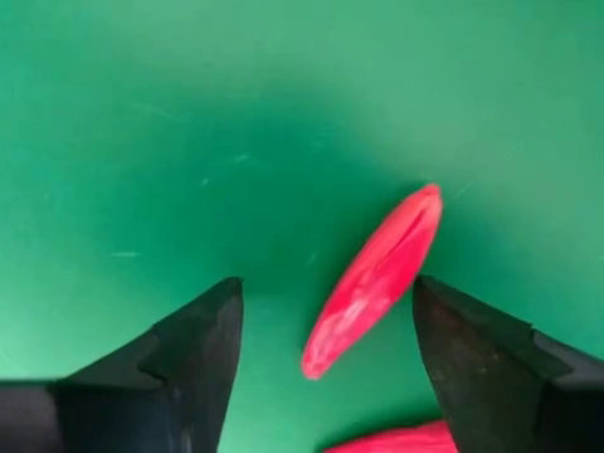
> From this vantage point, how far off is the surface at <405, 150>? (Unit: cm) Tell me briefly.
The camera sees the surface at <405, 150> at a depth of 11.3cm.
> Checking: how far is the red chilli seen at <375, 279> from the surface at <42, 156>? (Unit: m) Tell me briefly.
Going straight from the red chilli seen at <375, 279> to the surface at <42, 156> covers 0.098m.
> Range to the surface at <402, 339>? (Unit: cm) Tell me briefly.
The distance from the camera to the surface at <402, 339> is 12.6cm.
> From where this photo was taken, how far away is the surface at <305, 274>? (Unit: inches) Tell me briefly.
In this image, the depth of the surface at <305, 274> is roughly 4.7in.
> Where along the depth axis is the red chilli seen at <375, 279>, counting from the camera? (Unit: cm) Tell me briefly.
The range from the camera to the red chilli seen at <375, 279> is 11.0cm.
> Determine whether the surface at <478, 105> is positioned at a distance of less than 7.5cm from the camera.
no
